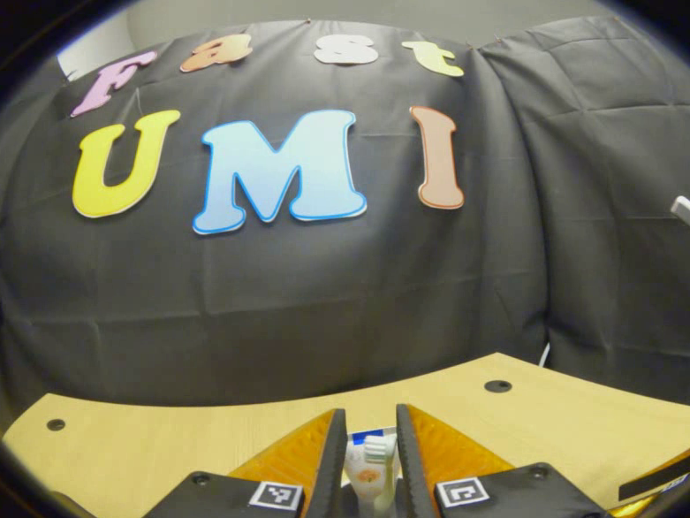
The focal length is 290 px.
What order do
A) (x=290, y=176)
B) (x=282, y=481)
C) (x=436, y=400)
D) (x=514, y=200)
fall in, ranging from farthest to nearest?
1. (x=514, y=200)
2. (x=290, y=176)
3. (x=436, y=400)
4. (x=282, y=481)

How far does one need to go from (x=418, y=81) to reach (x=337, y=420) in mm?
1180

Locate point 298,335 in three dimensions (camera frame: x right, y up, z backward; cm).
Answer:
(-10.9, -19.5, -61.5)

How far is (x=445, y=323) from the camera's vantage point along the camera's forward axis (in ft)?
2.349

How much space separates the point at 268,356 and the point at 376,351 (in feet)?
0.865

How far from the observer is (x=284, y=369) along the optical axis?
591 mm

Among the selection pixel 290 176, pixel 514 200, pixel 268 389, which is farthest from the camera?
pixel 514 200

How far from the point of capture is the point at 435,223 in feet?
2.504

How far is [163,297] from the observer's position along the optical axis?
21.88 inches

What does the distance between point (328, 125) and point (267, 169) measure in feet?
0.784

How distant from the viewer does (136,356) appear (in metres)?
0.503

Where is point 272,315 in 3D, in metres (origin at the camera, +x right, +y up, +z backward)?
(-0.165, -0.140, -0.610)

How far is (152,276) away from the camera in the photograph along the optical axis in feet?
1.831

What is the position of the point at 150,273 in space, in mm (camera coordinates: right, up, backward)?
(-464, -25, -558)

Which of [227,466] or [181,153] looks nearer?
[227,466]

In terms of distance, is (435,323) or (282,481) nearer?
(282,481)

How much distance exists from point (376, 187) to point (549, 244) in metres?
0.645

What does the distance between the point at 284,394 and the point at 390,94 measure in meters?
1.078

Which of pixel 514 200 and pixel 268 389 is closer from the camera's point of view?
pixel 268 389

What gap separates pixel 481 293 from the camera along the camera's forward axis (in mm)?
761

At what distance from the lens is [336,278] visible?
660mm

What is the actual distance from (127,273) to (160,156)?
365 millimetres

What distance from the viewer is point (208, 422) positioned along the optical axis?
15.48 inches
